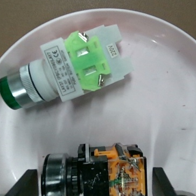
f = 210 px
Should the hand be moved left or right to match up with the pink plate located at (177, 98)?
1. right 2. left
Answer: 1
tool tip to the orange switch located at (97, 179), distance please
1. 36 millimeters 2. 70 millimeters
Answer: 1
